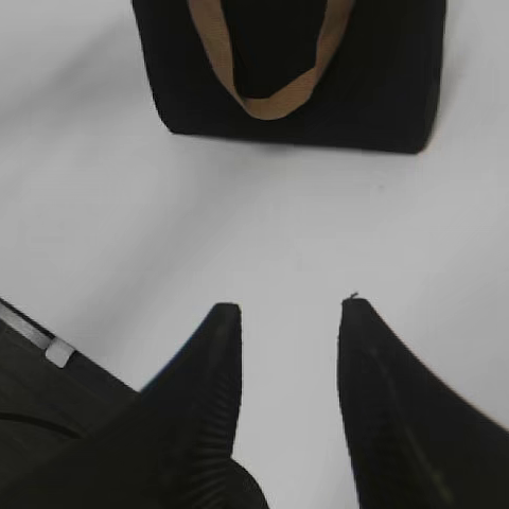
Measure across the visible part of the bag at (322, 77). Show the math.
Actual size ≈ 24.1 cm
Endpoints: (147, 77), (440, 77)
Size in pixels = 440 − 147 = 293 px
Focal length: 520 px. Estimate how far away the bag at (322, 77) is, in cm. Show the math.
Distance from the camera = focal length × actual size / size in pixels = 520 × 24.1 / 293 = 42.8 cm
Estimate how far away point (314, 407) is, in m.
0.35
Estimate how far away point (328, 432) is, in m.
0.34
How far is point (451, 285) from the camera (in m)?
0.39
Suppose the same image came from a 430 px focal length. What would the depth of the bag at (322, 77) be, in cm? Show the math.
Distance from the camera = focal length × actual size / size in pixels = 430 × 24.1 / 293 = 35.4 cm
